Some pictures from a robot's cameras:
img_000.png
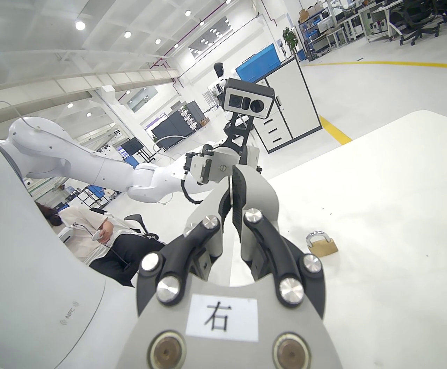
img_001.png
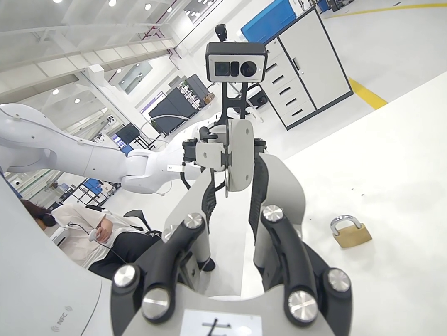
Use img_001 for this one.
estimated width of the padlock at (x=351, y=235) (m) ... 0.04
